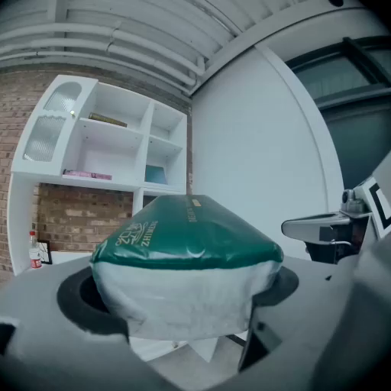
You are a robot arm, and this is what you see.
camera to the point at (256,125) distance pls 30.7 in
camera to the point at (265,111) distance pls 28.5 in
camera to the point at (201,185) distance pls 45.0 in
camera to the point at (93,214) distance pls 24.3 in
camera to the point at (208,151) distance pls 43.9 in
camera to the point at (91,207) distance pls 24.1 in
